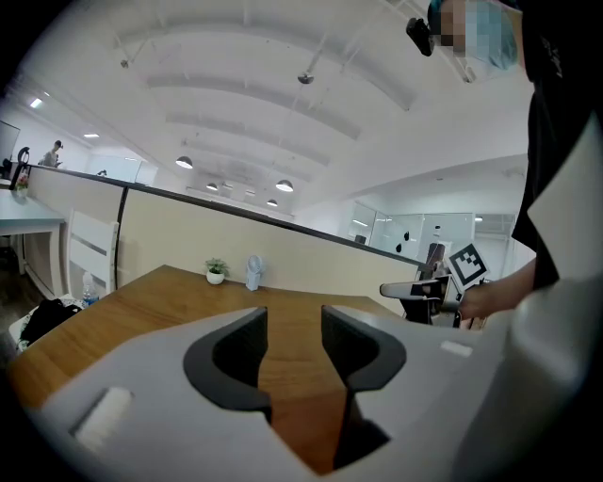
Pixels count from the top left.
1. Estimate depth: the surface at <255, 168>.
14.8 feet
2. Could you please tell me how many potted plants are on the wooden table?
One
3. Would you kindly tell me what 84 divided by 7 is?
84 divided by 7 is 12.
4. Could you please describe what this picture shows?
A gripper's dark jaws reach over a wooden table with a small potted plant and a light blue object on it, in a bright office with a masked person holding another gripper on the right.
5. Does the fan located at <253, 271> fall at a range of less than 4 feet from the camera?
yes
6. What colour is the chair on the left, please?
White
